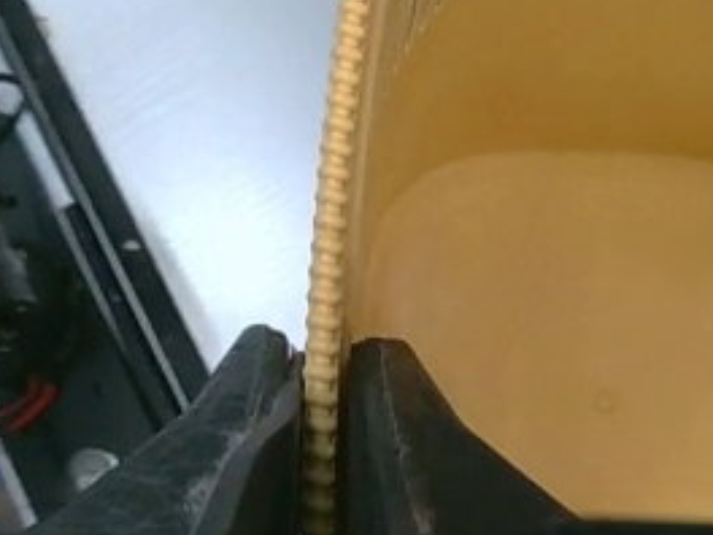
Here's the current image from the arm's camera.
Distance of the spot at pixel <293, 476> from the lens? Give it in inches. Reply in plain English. The spot at pixel <293, 476> appears at a camera distance of 4.5 inches.
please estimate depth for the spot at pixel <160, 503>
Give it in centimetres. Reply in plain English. The spot at pixel <160, 503> sits 8.3 centimetres from the camera.
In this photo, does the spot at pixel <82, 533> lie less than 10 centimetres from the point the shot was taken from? Yes.
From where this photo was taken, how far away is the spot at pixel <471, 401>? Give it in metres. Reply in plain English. Looking through the camera, the spot at pixel <471, 401> is about 0.246 metres away.
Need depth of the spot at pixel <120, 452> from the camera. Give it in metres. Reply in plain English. The distance from the camera to the spot at pixel <120, 452> is 0.485 metres.
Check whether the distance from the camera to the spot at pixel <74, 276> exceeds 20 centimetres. Yes.
